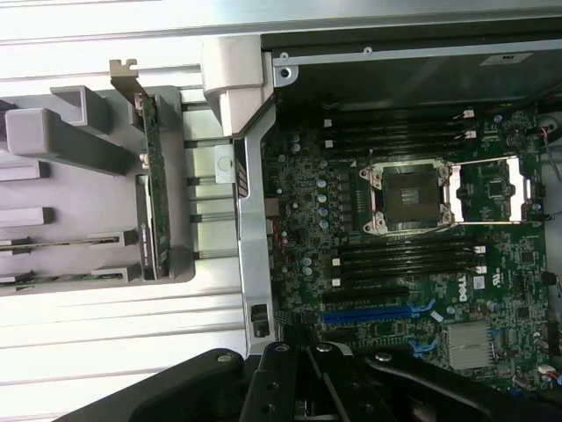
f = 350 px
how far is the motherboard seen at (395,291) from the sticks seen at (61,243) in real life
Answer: approximately 34.1 cm
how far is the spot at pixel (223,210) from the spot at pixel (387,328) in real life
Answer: approximately 21.2 cm
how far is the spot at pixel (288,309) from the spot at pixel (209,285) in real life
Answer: approximately 8.8 cm
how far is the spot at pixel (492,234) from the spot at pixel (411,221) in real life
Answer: approximately 8.9 cm
